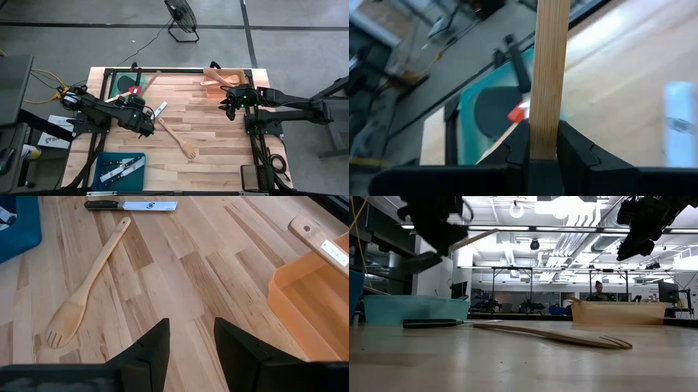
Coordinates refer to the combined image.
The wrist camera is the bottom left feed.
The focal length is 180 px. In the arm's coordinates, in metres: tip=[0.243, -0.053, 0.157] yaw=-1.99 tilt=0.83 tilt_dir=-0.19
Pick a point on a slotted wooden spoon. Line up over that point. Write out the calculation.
Slotted wooden spoon: at (87, 285)
Going straight down, the gripper lands at: (213, 355)
Offset right in the image ≈ -0.234 m
Offset up in the image ≈ 0.133 m
Image right, in the arm's axes = (cos(yaw), sin(yaw)) = (cos(-1.99), sin(-1.99)) = (-0.407, -0.913)
Image up, in the arm's axes = (-sin(yaw), cos(yaw)) = (0.913, -0.407)
Move = offset right × image right + offset up × image up = -0.234 × (-0.407, -0.913) + 0.133 × (0.913, -0.407) = (0.217, 0.160) m
New position = tip + move = (0.243, -0.053) + (0.217, 0.160) = (0.460, 0.107) m
Length of the move = √(0.217² + 0.160²) = 0.270 m
Lined up before the move (within 0.02 m)? 0.270 ≥ 0.02, so no
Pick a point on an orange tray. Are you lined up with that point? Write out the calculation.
Orange tray: at (305, 299)
Going straight down, the gripper lands at: (213, 355)
Offset right in the image ≈ 0.142 m
Offset up in the image ≈ 0.076 m
Image right, in the arm's axes = (cos(yaw), sin(yaw)) = (cos(-1.99), sin(-1.99)) = (-0.407, -0.913)
Image up, in the arm's axes = (-sin(yaw), cos(yaw)) = (0.913, -0.407)
Move = offset right × image right + offset up × image up = 0.142 × (-0.407, -0.913) + 0.076 × (0.913, -0.407) = (0.012, -0.161) m
New position = tip + move = (0.243, -0.053) + (0.012, -0.161) = (0.255, -0.214) m
Length of the move = √(0.012² + (-0.161)²) = 0.161 m
Lined up (within 0.02 m)? 0.161 ≥ 0.02, so no
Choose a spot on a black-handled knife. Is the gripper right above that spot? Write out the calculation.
Black-handled knife: at (131, 205)
Going straight down, the gripper lands at: (213, 355)
Offset right in the image ≈ -0.163 m
Offset up in the image ≈ 0.336 m
Image right, in the arm's axes = (cos(yaw), sin(yaw)) = (cos(-1.99), sin(-1.99)) = (-0.407, -0.913)
Image up, in the arm's axes = (-sin(yaw), cos(yaw)) = (0.913, -0.407)
Move = offset right × image right + offset up × image up = -0.163 × (-0.407, -0.913) + 0.336 × (0.913, -0.407) = (0.373, 0.012) m
New position = tip + move = (0.243, -0.053) + (0.373, 0.012) = (0.616, -0.041) m
Length of the move = √(0.373² + 0.012²) = 0.373 m
Lined up (within 0.02 m)? 0.373 ≥ 0.02, so no
